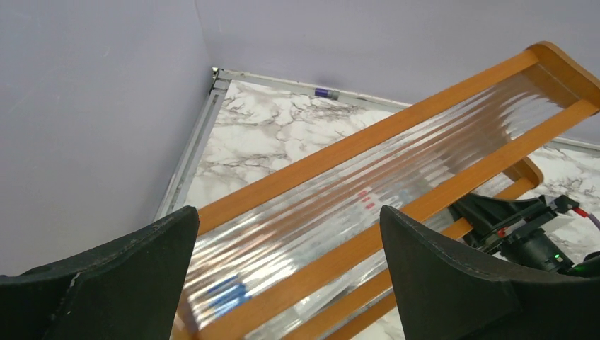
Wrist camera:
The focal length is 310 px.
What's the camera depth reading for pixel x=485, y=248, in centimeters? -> 40.1 cm.
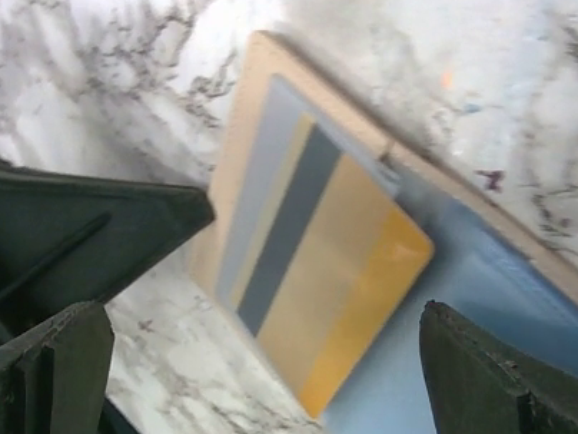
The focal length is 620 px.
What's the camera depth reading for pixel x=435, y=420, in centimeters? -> 13.3 cm.
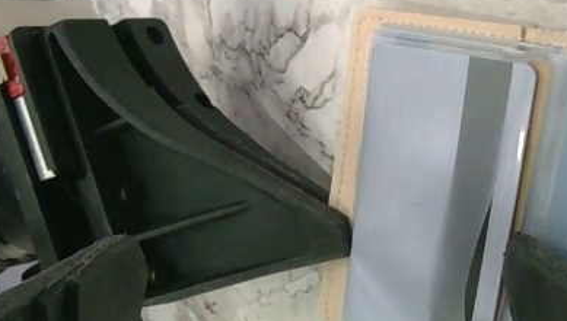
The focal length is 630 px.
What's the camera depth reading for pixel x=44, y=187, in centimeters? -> 22.3 cm.
